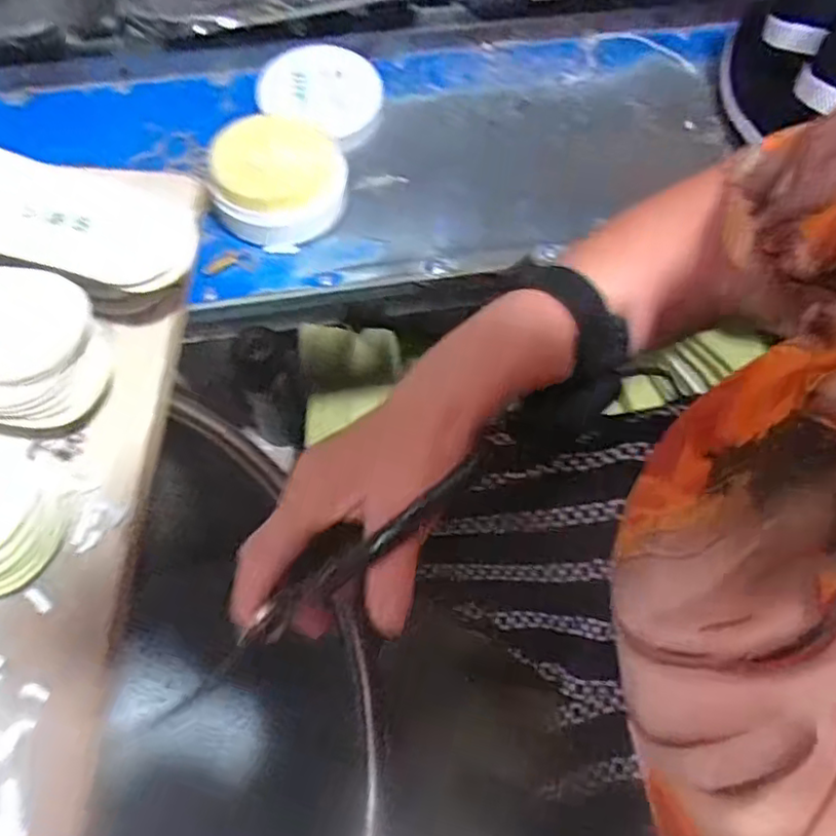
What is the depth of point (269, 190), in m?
0.473
